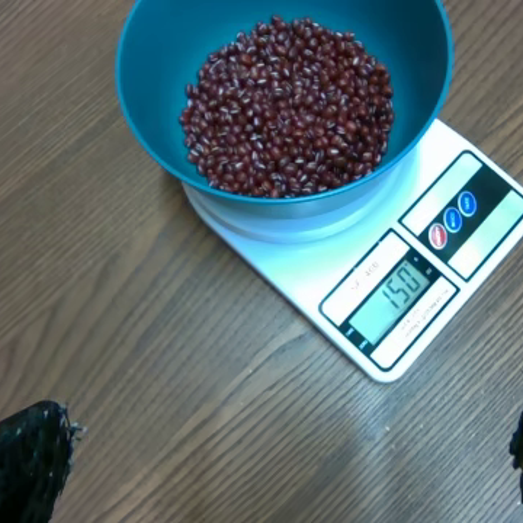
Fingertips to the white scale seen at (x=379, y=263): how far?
~7.7 in
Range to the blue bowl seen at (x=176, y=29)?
~10.7 in
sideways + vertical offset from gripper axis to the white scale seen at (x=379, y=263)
right 1.9 in, then down 2.0 in
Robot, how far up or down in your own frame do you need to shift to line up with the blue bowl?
up 2.9 in
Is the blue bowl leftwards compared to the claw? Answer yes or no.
yes
